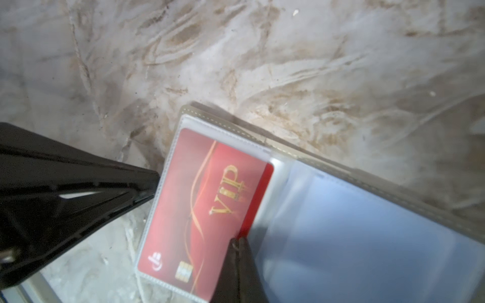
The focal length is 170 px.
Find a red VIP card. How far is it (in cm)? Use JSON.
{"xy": [216, 179], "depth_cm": 9.3}
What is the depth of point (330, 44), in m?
0.090
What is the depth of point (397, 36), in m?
0.081
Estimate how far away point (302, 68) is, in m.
0.093
